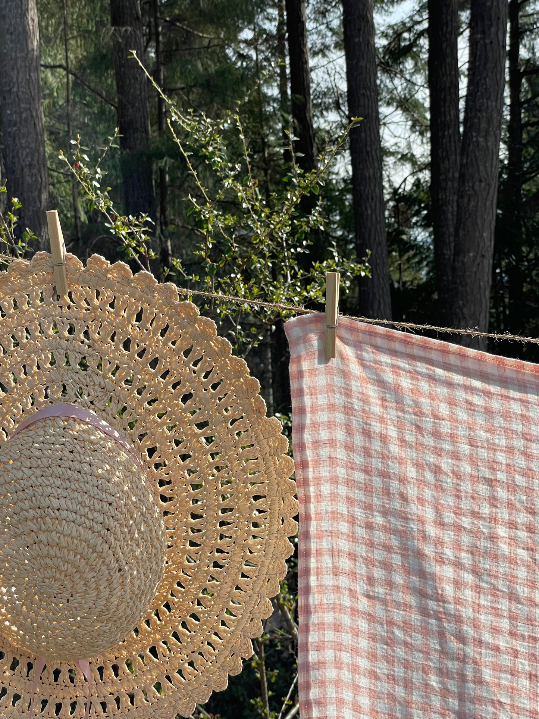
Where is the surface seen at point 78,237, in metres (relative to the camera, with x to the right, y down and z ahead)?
(-1.08, -0.69, 3.89)

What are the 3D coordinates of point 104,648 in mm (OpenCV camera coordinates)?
(-245, 430, 1025)

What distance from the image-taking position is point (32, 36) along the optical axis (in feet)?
8.32

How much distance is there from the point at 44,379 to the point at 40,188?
168 centimetres

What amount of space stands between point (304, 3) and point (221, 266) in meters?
3.14

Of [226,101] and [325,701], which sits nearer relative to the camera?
[325,701]

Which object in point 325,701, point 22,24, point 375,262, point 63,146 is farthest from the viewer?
point 63,146

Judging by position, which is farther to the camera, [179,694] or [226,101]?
[226,101]

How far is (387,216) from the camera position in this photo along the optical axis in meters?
4.80

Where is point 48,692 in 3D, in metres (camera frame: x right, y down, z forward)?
(-0.36, 0.54, 1.11)

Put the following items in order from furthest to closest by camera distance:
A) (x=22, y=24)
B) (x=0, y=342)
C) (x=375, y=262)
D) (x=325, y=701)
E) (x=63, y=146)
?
(x=63, y=146) > (x=375, y=262) > (x=22, y=24) > (x=0, y=342) > (x=325, y=701)

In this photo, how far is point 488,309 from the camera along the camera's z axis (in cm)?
314

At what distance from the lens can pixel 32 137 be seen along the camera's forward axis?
2.57m

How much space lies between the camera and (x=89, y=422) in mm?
1013

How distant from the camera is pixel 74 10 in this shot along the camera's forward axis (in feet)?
14.7

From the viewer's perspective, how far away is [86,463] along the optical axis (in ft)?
3.19

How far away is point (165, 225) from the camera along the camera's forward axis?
4355 millimetres

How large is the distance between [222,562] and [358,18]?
3115 millimetres

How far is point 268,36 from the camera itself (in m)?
4.60

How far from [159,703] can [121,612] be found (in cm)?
23

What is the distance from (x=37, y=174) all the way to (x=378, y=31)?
10.5 feet

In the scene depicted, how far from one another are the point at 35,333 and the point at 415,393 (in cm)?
60

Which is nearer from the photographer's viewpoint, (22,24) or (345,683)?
(345,683)
